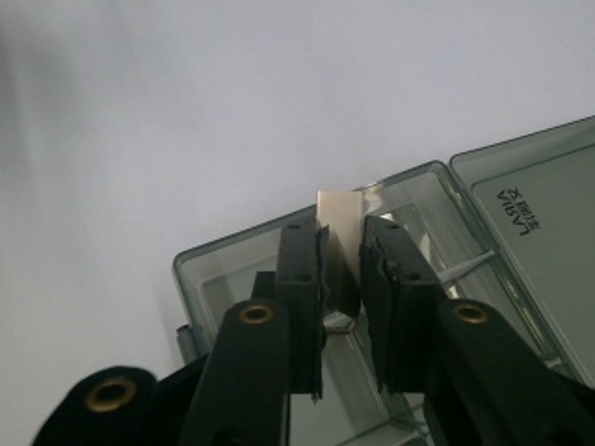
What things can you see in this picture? I can see a black gripper, a shiny flat-sided piece between its jaws, and an open see-through plastic case on a pale surface.
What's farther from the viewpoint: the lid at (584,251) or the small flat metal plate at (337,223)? lid
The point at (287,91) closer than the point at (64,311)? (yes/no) no
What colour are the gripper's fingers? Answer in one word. Black
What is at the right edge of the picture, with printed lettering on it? A see-through plastic lid
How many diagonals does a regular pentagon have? A regular pentagon has five diagonals.
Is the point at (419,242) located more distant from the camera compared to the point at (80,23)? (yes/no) no
